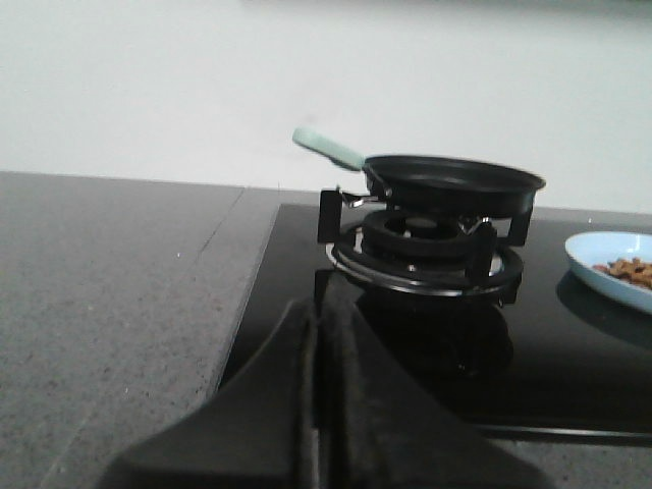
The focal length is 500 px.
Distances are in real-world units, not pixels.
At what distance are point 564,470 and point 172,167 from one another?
2.092 feet

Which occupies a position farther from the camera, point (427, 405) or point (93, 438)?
point (93, 438)

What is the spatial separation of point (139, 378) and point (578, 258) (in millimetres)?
366

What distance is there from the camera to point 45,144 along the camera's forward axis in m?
0.73

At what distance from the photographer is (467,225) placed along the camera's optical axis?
15.78 inches

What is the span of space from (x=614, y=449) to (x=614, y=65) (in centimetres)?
60.6

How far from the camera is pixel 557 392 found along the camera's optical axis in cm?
28.9

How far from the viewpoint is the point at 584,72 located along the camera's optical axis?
695 mm

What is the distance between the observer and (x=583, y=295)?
0.43m

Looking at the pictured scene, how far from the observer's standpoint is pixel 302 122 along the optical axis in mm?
717

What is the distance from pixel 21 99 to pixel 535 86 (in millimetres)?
717

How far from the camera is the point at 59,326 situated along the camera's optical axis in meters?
0.33

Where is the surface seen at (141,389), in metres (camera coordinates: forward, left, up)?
(0.273, 0.101, -0.091)

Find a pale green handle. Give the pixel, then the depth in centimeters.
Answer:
(328, 148), 39.2 centimeters

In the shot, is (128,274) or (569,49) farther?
(569,49)

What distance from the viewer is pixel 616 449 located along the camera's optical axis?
0.25 meters

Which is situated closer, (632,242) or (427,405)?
(427,405)

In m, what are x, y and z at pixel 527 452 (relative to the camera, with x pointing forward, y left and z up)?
(0.244, -0.097, -0.112)
